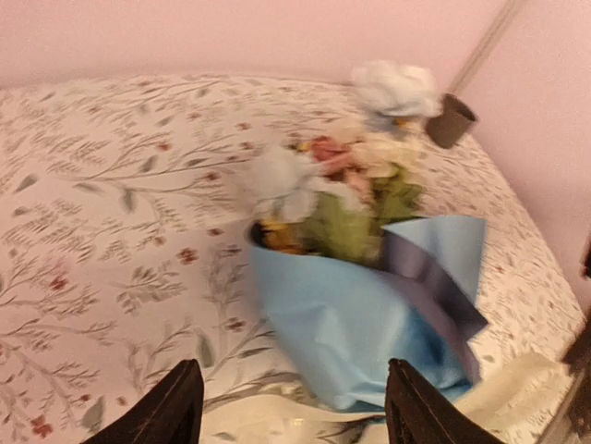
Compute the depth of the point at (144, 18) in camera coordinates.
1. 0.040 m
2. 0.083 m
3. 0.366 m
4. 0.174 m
3.
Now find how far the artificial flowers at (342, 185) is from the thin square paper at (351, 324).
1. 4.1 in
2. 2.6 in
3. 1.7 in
1.
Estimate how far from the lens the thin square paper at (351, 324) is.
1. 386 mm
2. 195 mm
2.
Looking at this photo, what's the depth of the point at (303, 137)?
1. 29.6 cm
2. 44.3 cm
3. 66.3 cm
2.
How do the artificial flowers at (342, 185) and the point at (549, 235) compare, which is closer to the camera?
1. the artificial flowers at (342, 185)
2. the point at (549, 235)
1.
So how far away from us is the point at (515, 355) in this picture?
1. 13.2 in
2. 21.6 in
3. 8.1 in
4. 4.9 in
1.
